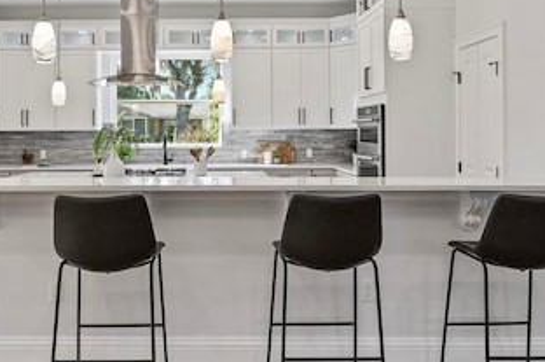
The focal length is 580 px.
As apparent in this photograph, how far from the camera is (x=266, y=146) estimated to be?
679cm

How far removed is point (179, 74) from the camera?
6719mm

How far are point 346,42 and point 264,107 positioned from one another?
1.16 metres

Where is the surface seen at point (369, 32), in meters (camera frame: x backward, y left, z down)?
(-5.08, -0.84, -1.32)

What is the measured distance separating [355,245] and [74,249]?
1.20m

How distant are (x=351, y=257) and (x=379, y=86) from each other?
2641 mm

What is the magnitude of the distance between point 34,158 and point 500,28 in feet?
17.1

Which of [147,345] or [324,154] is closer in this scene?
[147,345]

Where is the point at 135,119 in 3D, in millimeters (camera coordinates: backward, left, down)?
(-6733, 1643, -735)

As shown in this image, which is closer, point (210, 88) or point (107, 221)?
point (107, 221)

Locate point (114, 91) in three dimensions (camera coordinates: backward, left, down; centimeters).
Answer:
(-661, 187, -106)

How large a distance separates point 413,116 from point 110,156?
8.40ft

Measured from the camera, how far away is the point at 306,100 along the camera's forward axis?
6540mm

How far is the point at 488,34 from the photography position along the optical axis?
4104 millimetres

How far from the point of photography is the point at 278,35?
256 inches

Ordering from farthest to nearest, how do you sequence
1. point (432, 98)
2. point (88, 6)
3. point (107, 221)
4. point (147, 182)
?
point (88, 6) → point (432, 98) → point (147, 182) → point (107, 221)

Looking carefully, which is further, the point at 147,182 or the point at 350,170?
the point at 350,170

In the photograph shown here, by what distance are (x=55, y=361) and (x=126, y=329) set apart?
433 mm

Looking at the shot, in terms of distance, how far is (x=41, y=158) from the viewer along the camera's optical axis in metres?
6.68

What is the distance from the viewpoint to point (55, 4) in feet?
20.6

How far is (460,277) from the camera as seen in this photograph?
3201 mm

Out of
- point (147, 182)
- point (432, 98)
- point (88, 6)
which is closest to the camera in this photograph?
point (147, 182)

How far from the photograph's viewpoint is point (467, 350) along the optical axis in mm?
3234
